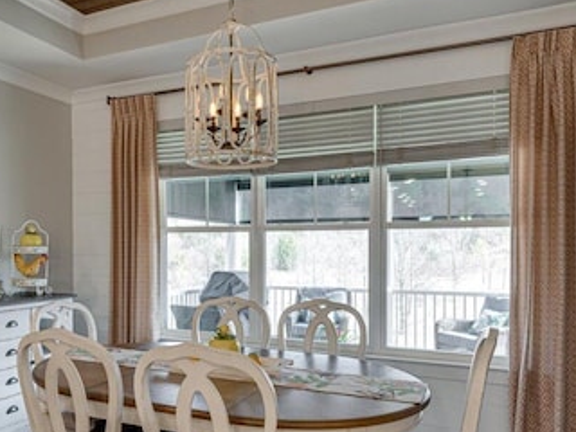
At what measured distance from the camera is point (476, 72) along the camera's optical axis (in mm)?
3762

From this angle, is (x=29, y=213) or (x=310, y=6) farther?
(x=29, y=213)

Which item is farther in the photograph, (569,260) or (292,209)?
(292,209)

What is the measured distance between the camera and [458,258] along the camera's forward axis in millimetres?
3876

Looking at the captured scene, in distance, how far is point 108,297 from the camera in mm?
4526

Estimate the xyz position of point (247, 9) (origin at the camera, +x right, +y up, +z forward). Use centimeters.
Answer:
(-28, 129, 355)

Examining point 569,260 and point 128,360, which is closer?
point 128,360

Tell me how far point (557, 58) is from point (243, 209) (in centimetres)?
222

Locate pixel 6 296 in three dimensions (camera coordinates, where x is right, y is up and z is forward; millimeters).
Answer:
(-2091, -593, 3776)

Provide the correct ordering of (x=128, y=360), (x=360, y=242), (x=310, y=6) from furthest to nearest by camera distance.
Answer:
(x=360, y=242)
(x=310, y=6)
(x=128, y=360)

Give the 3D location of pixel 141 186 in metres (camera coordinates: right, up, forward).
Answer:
(-1.21, 0.24, 4.37)

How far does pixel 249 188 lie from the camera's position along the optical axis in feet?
14.3

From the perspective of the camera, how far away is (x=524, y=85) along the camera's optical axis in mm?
3602

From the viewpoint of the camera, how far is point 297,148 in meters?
4.13

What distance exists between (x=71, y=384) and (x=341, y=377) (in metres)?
1.18

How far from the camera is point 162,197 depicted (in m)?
4.58

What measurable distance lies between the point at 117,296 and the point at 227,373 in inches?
90.6

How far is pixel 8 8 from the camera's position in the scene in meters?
3.32

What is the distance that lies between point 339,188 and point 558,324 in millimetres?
1585

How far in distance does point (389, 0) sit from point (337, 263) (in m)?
1.75

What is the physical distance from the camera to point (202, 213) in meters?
4.51

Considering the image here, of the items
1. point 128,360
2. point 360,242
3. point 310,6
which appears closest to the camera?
point 128,360

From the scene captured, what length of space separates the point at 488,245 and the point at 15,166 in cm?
349
